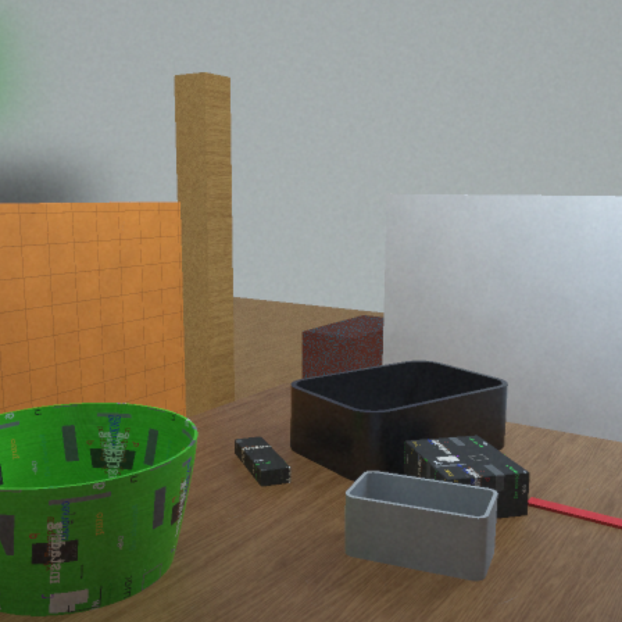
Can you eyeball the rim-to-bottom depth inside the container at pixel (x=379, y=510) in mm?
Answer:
49 millimeters
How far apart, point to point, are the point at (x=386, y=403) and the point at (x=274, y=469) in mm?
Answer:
253 millimeters
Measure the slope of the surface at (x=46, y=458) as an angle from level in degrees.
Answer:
78°
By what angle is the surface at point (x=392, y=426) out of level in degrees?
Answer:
90°
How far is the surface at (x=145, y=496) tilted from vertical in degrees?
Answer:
10°
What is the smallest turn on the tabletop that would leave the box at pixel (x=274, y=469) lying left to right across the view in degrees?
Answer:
70°
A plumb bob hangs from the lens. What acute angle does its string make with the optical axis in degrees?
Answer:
81°
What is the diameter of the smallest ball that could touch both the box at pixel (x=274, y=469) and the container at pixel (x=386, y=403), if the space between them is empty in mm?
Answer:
34 millimeters
